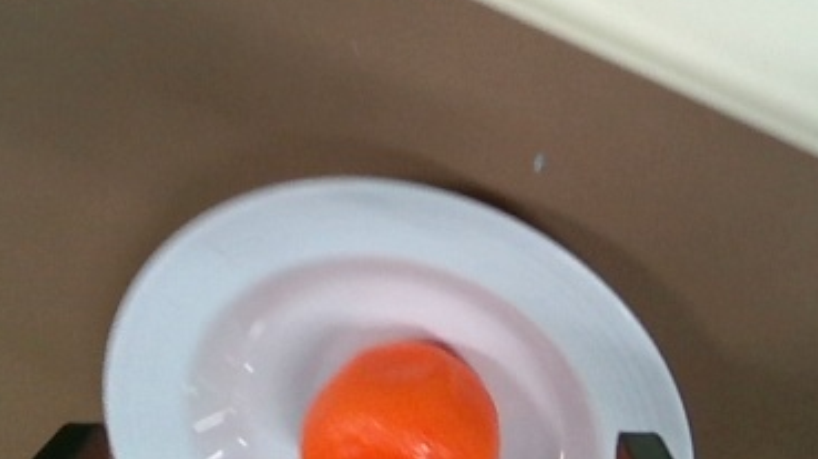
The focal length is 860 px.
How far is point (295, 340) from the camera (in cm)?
32.6
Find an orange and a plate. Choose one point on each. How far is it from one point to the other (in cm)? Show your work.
Orange: at (402, 426), depth ≈ 27.8 cm
Plate: at (300, 276), depth ≈ 30.8 cm
Offset across the image ≈ 5.8 cm
Depth offset = 30.8 − 27.8 = 3.0 cm
Total distance = √(offset across the image² + depth offset²) = √(5.8² + 3.0²) = 6.5 cm
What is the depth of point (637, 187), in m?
0.29
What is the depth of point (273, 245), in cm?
29.7
